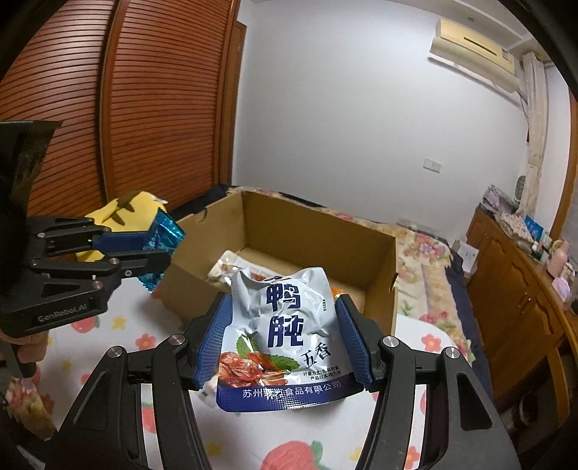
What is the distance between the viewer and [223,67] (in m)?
0.914

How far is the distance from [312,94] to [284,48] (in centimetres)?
57.5

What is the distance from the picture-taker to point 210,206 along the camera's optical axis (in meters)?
0.349

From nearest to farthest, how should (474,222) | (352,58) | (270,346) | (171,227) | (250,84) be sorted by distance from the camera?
1. (270,346)
2. (171,227)
3. (352,58)
4. (474,222)
5. (250,84)

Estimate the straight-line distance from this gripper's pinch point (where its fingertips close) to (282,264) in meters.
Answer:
0.307

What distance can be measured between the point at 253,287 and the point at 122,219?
0.724 m

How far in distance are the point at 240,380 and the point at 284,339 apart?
2.8cm

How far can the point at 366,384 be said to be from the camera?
0.062 meters

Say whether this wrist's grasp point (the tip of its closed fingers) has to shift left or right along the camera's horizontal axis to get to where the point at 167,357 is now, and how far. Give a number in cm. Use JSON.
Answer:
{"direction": "left", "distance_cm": 4.2}

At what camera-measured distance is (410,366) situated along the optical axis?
0.187ft

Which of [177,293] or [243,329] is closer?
[243,329]

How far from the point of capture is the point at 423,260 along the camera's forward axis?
100.6 cm

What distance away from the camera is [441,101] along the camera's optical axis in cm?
123.9

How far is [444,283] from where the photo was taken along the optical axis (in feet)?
2.766

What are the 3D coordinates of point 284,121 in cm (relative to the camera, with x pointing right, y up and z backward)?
(0.8, 111.2, -189.3)

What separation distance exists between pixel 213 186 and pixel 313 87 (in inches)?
50.99

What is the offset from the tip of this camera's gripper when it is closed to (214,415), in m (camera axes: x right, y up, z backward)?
(-0.079, -0.161, -0.054)

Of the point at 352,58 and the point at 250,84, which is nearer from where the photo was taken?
the point at 352,58

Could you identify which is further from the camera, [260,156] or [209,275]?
[260,156]

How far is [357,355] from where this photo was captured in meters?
0.077

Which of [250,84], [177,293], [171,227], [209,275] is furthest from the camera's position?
[250,84]

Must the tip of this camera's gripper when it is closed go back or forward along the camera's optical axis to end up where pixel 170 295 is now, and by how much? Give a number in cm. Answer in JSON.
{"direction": "forward", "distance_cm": 14.3}

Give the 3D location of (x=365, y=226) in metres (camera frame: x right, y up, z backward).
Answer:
(0.135, 0.020, -0.349)

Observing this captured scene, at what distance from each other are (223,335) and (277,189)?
2.236 metres

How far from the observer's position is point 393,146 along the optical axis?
5.341 ft

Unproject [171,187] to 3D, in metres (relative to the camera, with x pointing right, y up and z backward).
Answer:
(-0.538, 0.250, -0.958)

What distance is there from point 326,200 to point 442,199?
1.148m
